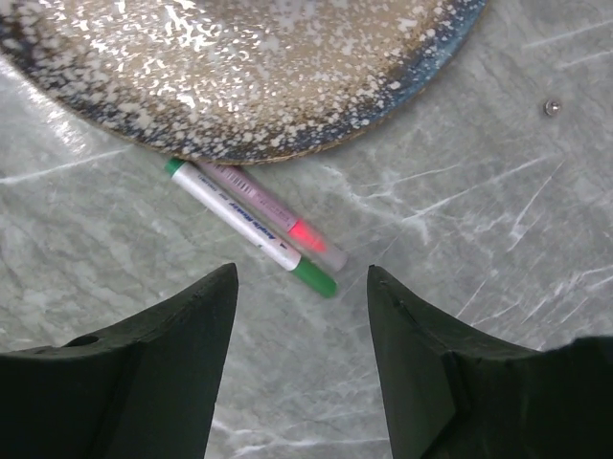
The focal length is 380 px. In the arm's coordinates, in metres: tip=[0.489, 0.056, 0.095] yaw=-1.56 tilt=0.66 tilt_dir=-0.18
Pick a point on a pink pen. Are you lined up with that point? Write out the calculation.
Pink pen: pixel (233, 179)
Where the gripper would land if lowered vertically: (287, 230)
Error right in the picture ≈ -0.030 m
Error up in the picture ≈ 0.030 m
Picture right, in the arm's axes = (cos(yaw), sin(yaw)) = (cos(-1.56), sin(-1.56)) = (0.011, -1.000)
Picture up, in the arm's axes = (-sin(yaw), cos(yaw)) = (1.000, 0.011)
Move = error right * picture right + error up * picture up = -0.030 * (0.011, -1.000) + 0.030 * (1.000, 0.011) = (0.030, 0.030) m
Goal = tip + move = (0.489, 0.056) + (0.030, 0.030) = (0.519, 0.086) m
Length of the move = sqrt(0.030^2 + 0.030^2) = 0.042 m
Lined up (within 0.02 m)? 0.042 >= 0.02, so no
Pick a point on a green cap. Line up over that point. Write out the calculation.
Green cap: pixel (305, 272)
Where the gripper would land if lowered vertically: (287, 230)
Error right in the picture ≈ 0.011 m
Error up in the picture ≈ -0.027 m
Picture right, in the arm's axes = (cos(yaw), sin(yaw)) = (cos(-1.56), sin(-1.56)) = (0.011, -1.000)
Picture up, in the arm's axes = (-sin(yaw), cos(yaw)) = (1.000, 0.011)
Move = error right * picture right + error up * picture up = 0.011 * (0.011, -1.000) + (-0.027) * (1.000, 0.011) = (-0.027, -0.011) m
Goal = tip + move = (0.489, 0.056) + (-0.027, -0.011) = (0.462, 0.045) m
Length of the move = sqrt((-0.027)^2 + (-0.011)^2) = 0.029 m
Lined up to begin with (within 0.02 m)? 0.029 >= 0.02, so no
